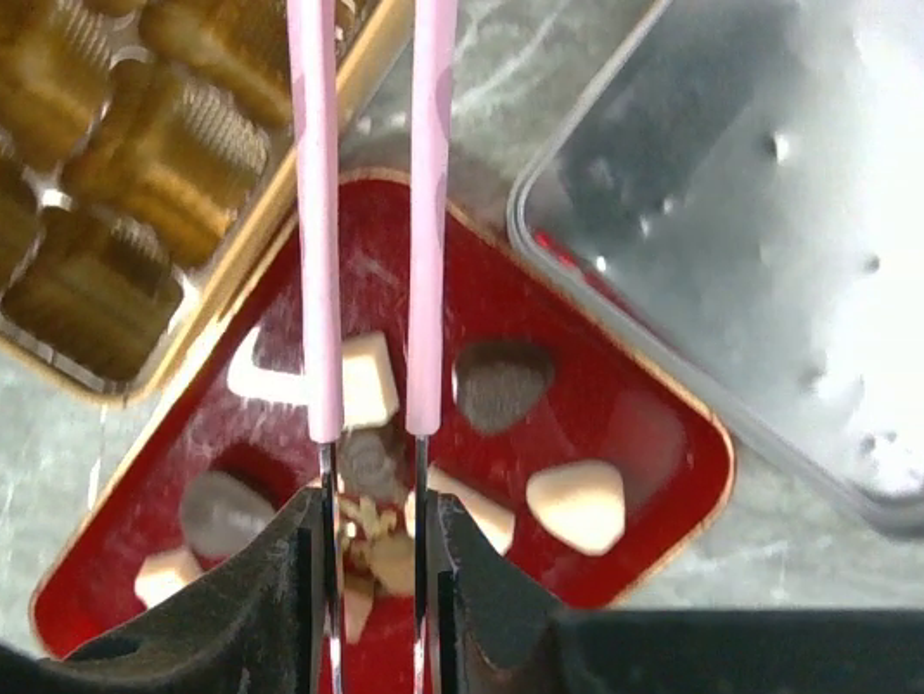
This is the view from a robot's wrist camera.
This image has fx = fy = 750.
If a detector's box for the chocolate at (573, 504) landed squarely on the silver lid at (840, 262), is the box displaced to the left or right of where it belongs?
right
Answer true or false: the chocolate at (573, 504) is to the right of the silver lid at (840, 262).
false
